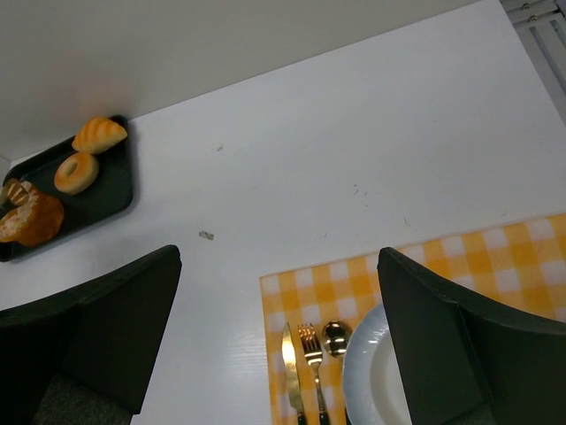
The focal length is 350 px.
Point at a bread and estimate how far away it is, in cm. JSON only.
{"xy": [101, 133], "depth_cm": 68.5}
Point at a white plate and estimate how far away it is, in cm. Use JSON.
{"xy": [374, 394], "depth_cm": 40.0}
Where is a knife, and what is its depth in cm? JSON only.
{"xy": [294, 385], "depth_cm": 45.1}
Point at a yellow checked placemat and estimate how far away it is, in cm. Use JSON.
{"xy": [514, 265], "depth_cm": 41.4}
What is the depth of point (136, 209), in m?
0.66
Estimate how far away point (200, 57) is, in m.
0.62
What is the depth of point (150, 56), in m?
0.61
